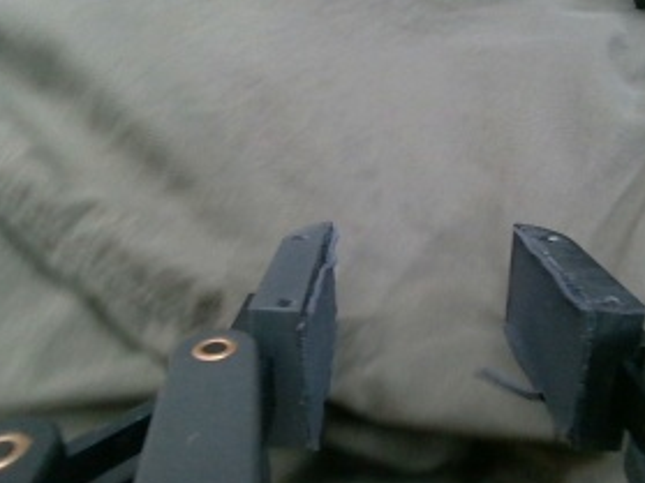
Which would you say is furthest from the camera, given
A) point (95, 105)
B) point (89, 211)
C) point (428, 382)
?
point (95, 105)

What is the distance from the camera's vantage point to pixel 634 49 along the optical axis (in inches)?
6.57

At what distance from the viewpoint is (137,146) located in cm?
14.3

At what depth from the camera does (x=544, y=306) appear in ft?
0.27

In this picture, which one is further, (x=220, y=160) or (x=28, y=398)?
(x=220, y=160)

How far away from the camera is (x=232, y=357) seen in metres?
0.07

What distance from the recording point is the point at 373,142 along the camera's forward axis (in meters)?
0.15

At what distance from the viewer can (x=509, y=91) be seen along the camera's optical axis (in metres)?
0.16

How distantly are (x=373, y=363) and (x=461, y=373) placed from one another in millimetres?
17

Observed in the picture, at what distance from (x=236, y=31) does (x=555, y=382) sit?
14.7cm

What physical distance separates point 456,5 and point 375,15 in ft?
0.10

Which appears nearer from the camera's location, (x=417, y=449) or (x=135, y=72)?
(x=417, y=449)

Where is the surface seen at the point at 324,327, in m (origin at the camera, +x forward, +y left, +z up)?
(0.086, -0.001, -0.015)

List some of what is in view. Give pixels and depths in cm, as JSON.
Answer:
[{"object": "cloth", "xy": [410, 135], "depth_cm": 14.9}]

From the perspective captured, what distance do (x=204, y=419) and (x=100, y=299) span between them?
0.07 m

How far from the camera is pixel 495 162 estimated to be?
0.460 ft

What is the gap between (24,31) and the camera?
0.17 m

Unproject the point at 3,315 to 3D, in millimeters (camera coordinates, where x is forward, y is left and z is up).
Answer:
(114, 67, -16)
